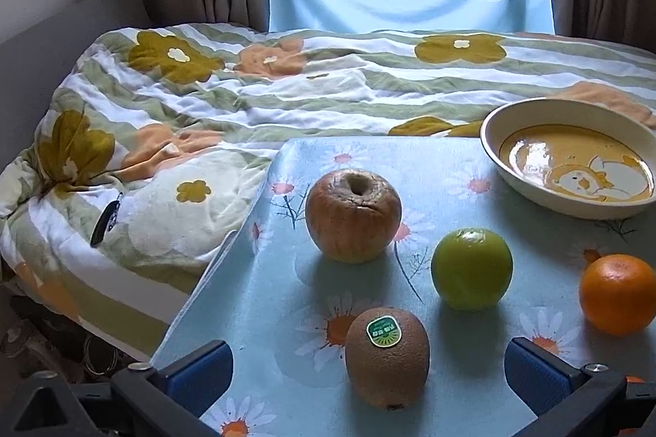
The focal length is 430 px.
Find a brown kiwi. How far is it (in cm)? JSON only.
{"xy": [387, 357], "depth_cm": 23.2}
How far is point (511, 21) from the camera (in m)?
1.482
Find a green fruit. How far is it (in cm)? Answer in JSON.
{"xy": [470, 264], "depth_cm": 26.5}
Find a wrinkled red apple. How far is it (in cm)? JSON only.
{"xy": [352, 206], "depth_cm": 29.4}
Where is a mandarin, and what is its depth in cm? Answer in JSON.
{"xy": [618, 290], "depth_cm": 23.6}
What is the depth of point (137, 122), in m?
0.948
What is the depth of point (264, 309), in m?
0.309
